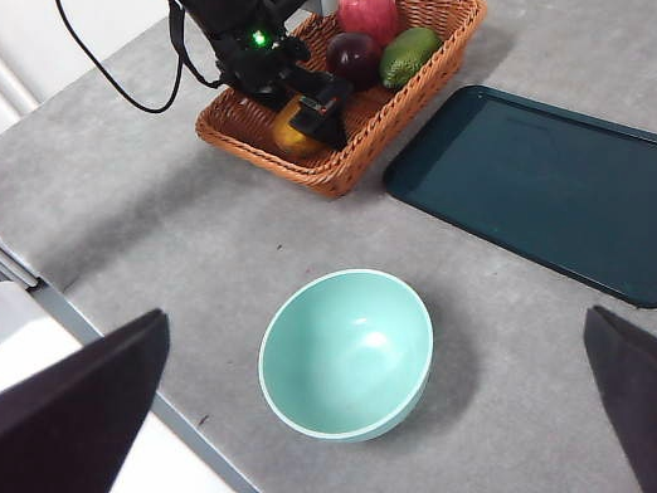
Input: If a tool sits on the right side of the yellowish fruit in the camera's view and pushes it sideways, will the yellowish fruit move away from the gripper?
Output: yes
Input: Camera's-eye view: which sideways move, right or left, would risk hitting the yellowish fruit?
Output: left
